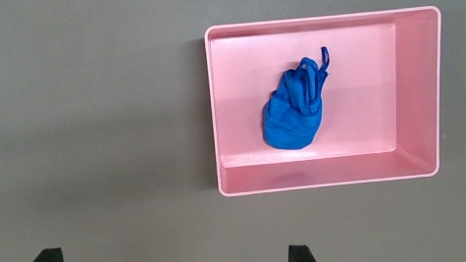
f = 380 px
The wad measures 3 inches across.
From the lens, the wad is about 24 inches away.
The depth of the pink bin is 25 inches.
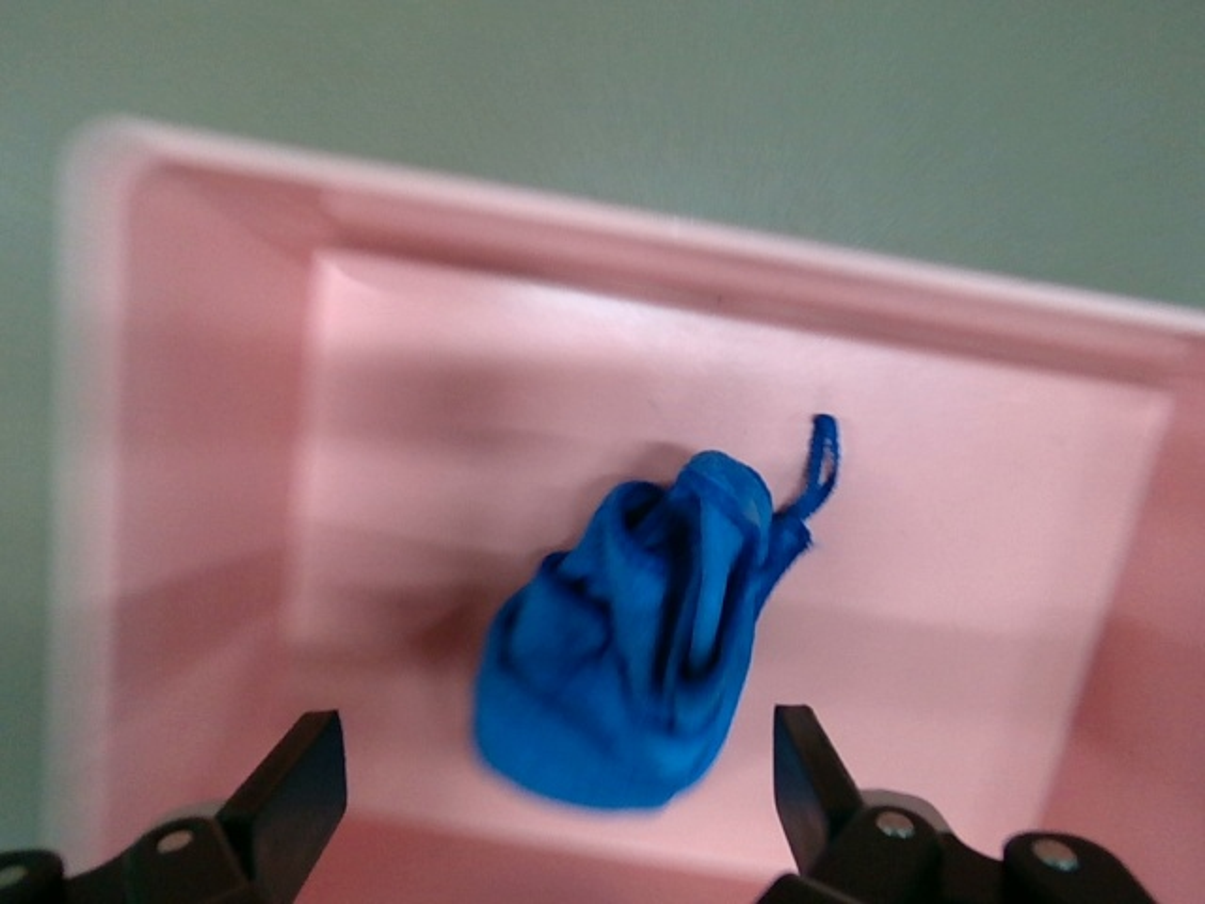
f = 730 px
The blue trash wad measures 3 inches across.
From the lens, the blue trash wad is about 9 inches away.
